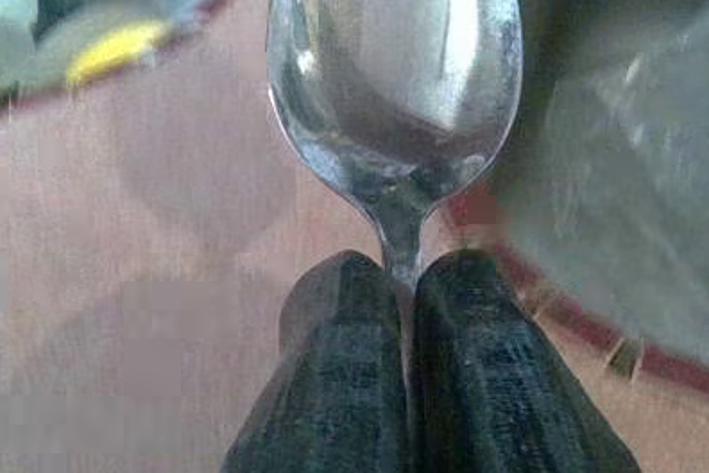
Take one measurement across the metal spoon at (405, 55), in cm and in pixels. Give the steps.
True size ≈ 4.1 cm
Endpoints: (267, 55), (521, 55)
Apparent size = 521 − 267 = 254 px
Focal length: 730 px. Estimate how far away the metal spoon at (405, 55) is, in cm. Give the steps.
Depth = focal length × true size / apparent size = 730 × 4.1 / 254 = 11.8 cm
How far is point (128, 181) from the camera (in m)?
0.177
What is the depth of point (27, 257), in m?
0.164
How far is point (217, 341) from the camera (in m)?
0.148
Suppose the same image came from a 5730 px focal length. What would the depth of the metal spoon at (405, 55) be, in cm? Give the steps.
Depth = focal length × true size / apparent size = 5730 × 4.1 / 254 = 92.5 cm
